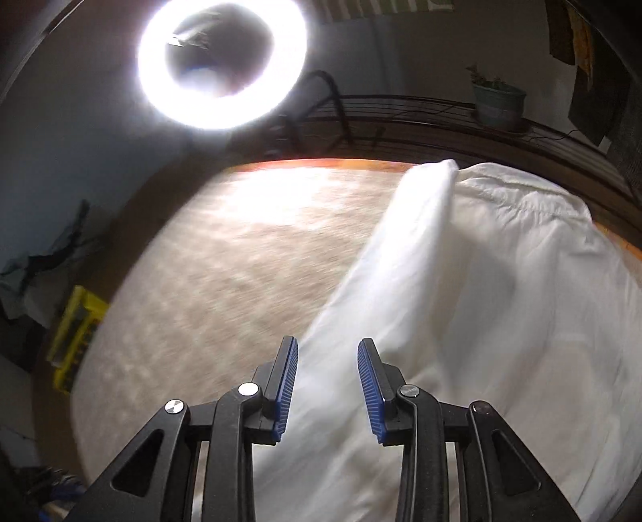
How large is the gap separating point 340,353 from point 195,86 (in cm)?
39.2

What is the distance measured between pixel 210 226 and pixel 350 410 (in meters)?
0.295

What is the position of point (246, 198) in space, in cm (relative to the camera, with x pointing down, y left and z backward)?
(-11.1, 10.4, -32.0)

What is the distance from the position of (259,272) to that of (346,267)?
0.265 feet

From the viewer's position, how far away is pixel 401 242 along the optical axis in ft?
0.548

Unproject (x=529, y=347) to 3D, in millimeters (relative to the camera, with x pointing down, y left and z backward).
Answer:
(44, -131, -112)

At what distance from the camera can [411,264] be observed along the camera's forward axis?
151mm

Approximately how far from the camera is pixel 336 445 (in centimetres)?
11.8

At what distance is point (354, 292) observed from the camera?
171 mm

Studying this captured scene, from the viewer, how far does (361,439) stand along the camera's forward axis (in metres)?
0.117

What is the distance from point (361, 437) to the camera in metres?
0.117

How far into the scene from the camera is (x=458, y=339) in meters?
0.133

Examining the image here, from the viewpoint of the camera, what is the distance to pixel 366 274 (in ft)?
0.574

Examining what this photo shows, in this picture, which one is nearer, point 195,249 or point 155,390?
point 155,390

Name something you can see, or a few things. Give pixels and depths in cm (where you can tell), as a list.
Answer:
- yellow box [76, 333]
- white garment [501, 281]: 14.2 cm
- mat [240, 261]: 23.7 cm

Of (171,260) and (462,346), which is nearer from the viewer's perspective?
(462,346)

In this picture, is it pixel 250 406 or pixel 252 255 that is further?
pixel 252 255

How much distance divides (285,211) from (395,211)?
0.122m
